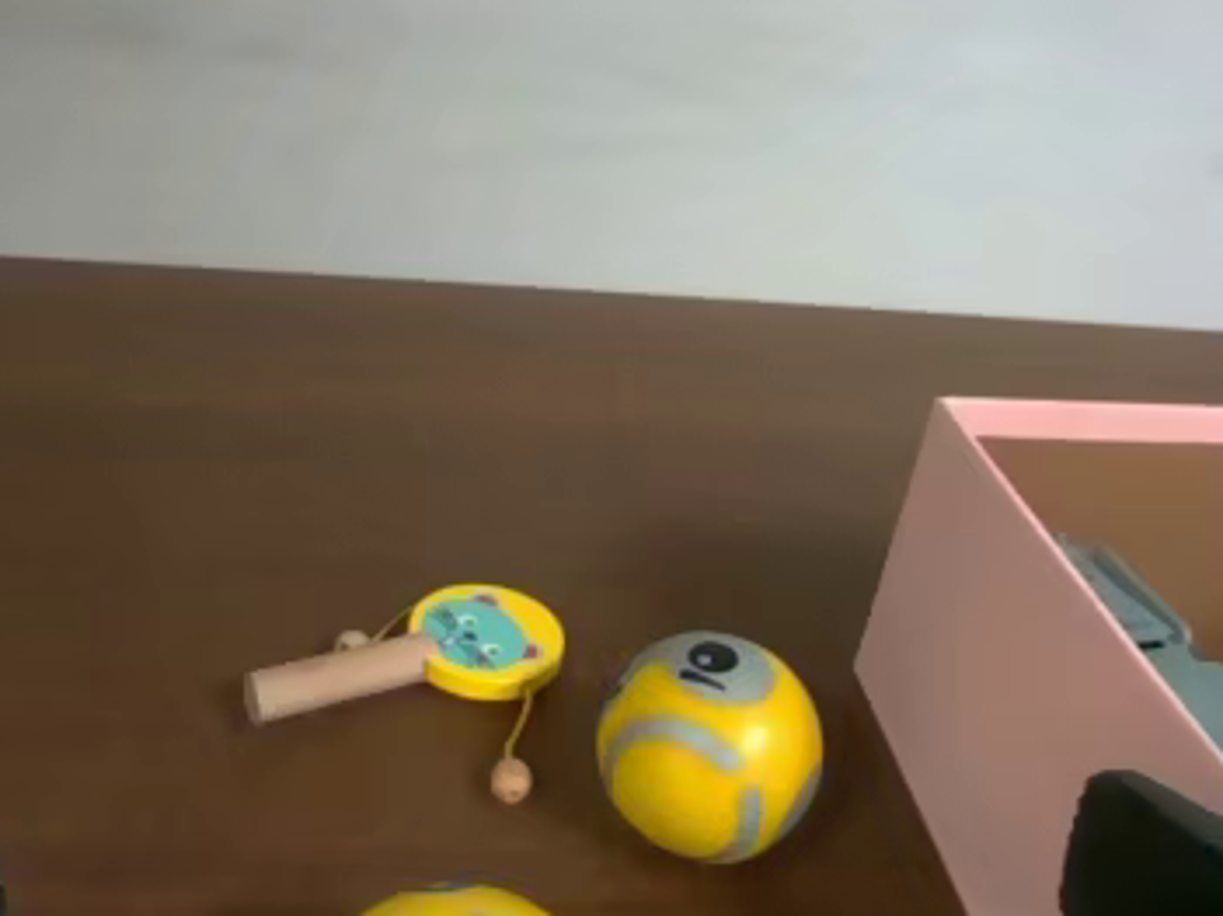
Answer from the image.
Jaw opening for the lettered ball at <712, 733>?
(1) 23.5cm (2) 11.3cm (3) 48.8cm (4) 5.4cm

(4)

